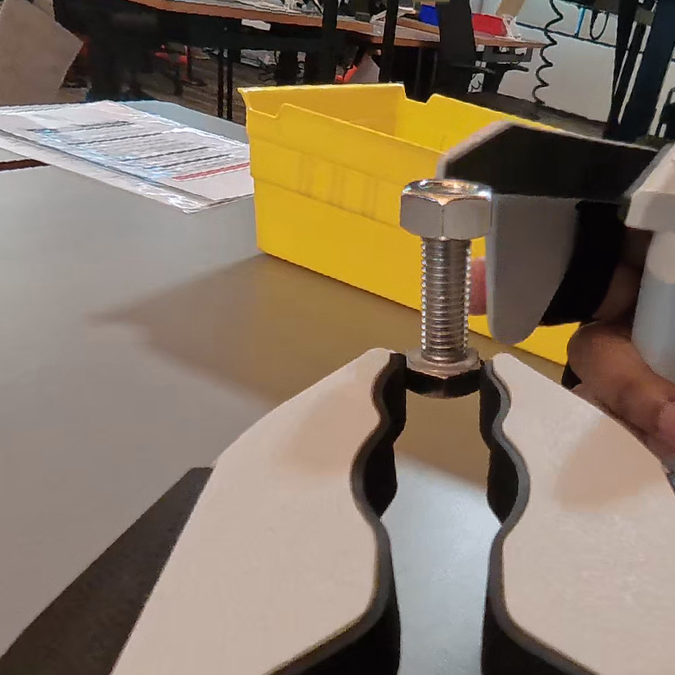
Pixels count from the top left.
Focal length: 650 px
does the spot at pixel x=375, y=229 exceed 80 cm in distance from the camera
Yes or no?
No
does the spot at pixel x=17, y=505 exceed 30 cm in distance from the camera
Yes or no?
No
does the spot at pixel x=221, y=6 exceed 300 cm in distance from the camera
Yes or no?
No
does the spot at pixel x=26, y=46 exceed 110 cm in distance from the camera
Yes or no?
Yes
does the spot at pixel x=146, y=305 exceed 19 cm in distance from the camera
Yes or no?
Yes
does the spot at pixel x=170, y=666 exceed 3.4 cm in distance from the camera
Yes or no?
Yes
